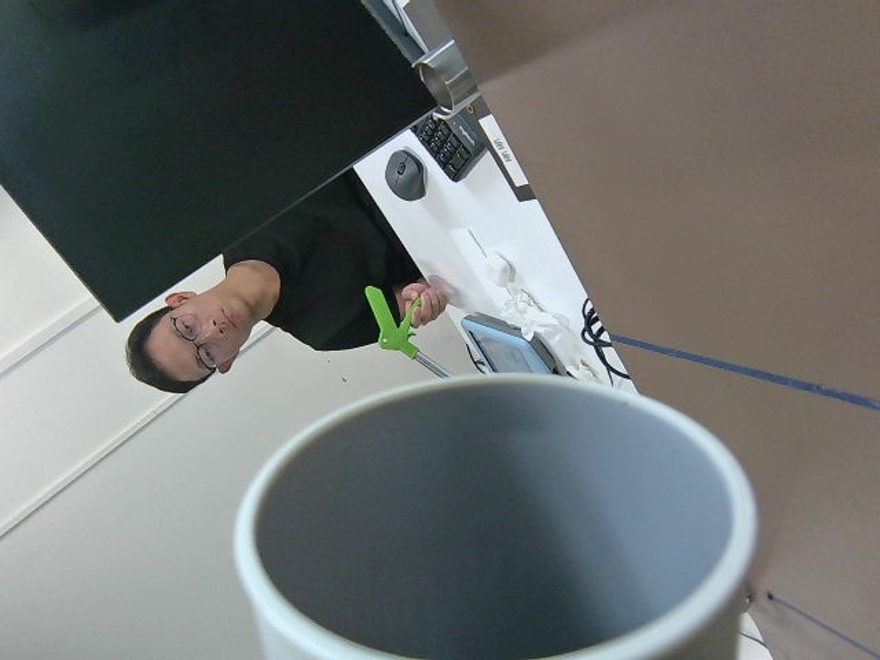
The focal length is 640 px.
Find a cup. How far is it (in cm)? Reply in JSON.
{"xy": [512, 516], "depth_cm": 15.9}
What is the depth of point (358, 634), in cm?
14.5
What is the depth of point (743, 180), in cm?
39.8
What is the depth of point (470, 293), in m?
1.17
